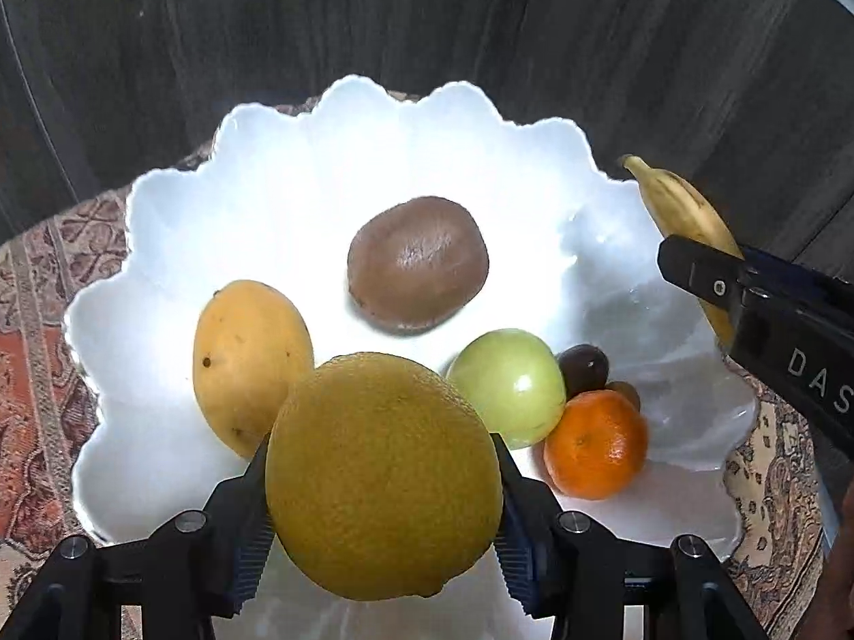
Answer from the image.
[request] If the white scalloped bowl at <264, 157> gets towed away from the middle of the image, which side goes first, left or right?
[reply] left
[request] Suppose a person claims the kiwi is farther from the lens than the large yellow citrus fruit at <382, 475>. Is that person wrong or right?
[reply] right
[request] If detections are sorted by top-left-origin y in ascending order, which comes first, the kiwi or the large yellow citrus fruit at <382, 475>?
[reply] the kiwi
